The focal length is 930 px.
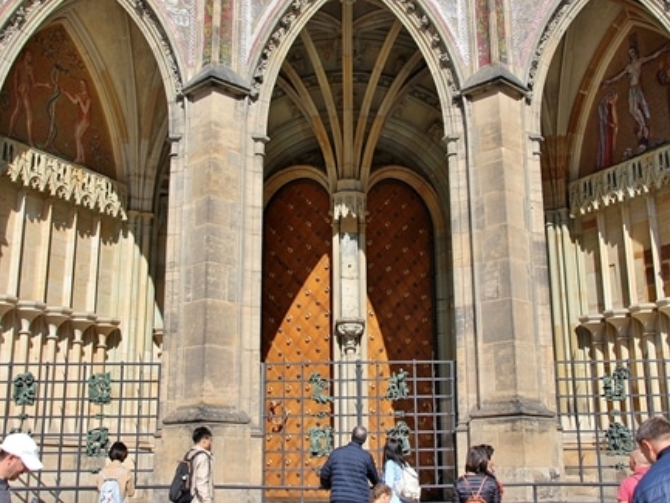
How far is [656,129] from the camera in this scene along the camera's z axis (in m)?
13.6

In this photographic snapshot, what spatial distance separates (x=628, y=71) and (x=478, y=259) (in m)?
4.80

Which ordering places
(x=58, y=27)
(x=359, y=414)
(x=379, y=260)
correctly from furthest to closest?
1. (x=379, y=260)
2. (x=58, y=27)
3. (x=359, y=414)

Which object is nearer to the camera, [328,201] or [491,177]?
[491,177]

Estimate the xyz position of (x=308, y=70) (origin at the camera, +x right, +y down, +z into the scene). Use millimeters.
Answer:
(-463, -3188, 16353)

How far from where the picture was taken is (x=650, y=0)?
12.3m

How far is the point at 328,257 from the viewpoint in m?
16.4

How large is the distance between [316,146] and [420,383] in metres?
4.65

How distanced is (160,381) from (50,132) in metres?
4.72

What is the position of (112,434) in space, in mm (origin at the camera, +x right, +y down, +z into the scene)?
(-3245, 2658, 13616)

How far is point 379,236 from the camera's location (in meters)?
16.6

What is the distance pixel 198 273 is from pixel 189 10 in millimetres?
3593

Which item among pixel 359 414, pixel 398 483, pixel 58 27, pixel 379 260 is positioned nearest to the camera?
pixel 398 483

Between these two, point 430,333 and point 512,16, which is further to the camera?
point 430,333

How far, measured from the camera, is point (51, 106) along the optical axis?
1380cm

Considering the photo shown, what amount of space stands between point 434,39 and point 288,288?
5.73m

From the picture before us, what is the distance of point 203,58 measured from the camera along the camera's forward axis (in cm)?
1190

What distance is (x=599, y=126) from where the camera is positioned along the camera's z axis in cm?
1452

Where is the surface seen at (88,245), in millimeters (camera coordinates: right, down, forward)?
(-3763, -95, 14247)

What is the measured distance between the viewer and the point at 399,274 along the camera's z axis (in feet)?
53.9

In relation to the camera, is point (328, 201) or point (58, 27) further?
point (328, 201)

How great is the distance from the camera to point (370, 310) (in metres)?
16.1

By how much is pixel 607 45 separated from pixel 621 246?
10.2ft
